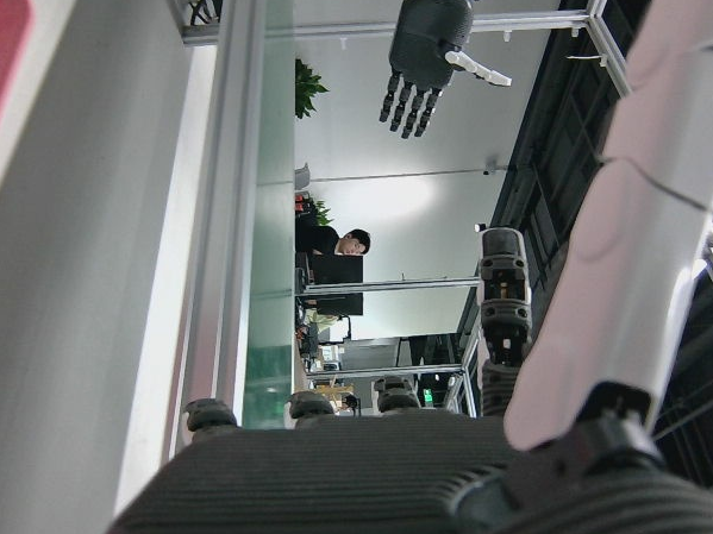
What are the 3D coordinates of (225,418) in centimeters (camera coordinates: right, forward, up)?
(-4.8, 20.0, -5.5)

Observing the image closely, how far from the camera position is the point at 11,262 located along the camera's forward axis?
50.4 cm

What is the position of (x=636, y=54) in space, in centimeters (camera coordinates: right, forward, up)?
(4.4, 8.6, 3.3)

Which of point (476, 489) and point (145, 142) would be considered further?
point (145, 142)

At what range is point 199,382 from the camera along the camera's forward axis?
0.351 meters

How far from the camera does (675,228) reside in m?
0.073

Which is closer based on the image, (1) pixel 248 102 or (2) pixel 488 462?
(2) pixel 488 462

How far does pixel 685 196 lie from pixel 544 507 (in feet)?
0.146

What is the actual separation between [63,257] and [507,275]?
0.528 m

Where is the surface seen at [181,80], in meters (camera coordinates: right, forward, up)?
(-0.309, 0.980, 0.330)

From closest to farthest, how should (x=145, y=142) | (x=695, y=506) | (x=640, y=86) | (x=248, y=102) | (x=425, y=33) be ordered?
(x=695, y=506), (x=640, y=86), (x=248, y=102), (x=425, y=33), (x=145, y=142)

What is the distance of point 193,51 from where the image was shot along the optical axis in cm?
106.5

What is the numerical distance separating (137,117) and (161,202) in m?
0.134

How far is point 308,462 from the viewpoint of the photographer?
0.272 ft

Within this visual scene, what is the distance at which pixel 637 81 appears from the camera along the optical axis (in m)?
0.083

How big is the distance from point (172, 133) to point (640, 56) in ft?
3.026

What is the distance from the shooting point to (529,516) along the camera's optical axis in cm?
6.5

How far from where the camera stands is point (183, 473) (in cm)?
8.1

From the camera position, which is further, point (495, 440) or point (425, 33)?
point (425, 33)

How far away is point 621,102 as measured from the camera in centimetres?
8.5

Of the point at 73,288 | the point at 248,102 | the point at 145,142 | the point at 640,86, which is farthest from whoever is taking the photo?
the point at 145,142

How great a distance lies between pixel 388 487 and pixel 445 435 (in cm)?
1.7

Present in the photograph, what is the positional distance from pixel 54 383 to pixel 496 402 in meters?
0.521
